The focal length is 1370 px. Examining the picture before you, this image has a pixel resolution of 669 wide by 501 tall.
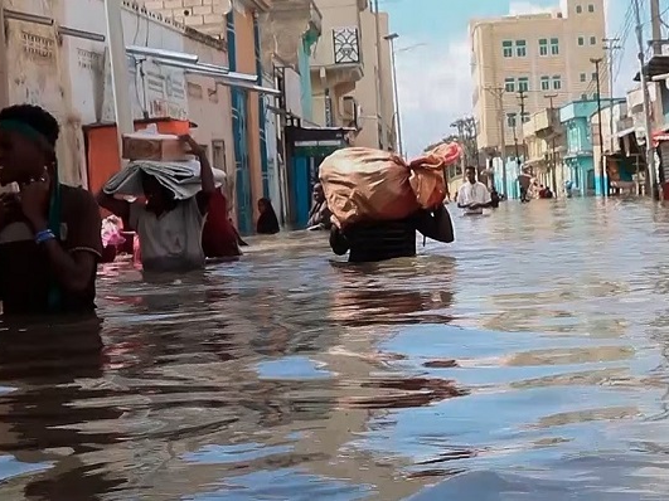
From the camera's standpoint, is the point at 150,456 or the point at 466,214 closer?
the point at 150,456

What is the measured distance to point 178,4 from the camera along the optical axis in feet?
110

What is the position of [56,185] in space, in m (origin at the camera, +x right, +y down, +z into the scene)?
(-1.24, -0.29, 6.12)

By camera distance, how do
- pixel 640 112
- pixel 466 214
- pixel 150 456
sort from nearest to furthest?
pixel 150 456
pixel 466 214
pixel 640 112

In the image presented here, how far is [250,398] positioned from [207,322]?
2.88 m

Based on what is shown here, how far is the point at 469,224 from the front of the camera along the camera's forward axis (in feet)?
77.2

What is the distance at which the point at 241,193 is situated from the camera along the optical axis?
33.4 meters

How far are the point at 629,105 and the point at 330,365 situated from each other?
61733 mm

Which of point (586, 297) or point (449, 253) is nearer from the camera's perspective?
point (586, 297)

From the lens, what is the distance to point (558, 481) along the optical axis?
2726 millimetres

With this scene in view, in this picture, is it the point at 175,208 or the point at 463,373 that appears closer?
the point at 463,373

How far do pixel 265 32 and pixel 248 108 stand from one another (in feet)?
17.2

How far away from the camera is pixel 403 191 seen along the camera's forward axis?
1088 cm

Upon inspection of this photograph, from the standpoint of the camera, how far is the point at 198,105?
30189 mm

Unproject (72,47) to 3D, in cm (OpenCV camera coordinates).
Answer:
(-418, -325, 2196)

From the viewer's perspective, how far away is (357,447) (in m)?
3.21

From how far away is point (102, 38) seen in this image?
22944mm

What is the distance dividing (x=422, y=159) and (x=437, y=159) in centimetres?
12

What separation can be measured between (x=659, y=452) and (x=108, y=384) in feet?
7.34

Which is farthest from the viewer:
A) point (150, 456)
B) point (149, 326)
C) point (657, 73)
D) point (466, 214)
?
point (657, 73)

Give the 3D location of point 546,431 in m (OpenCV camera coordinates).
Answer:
(0.51, 0.44, 3.31)

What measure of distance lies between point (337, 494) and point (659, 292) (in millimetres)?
4632

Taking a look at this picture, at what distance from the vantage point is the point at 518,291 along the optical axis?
7.82 m
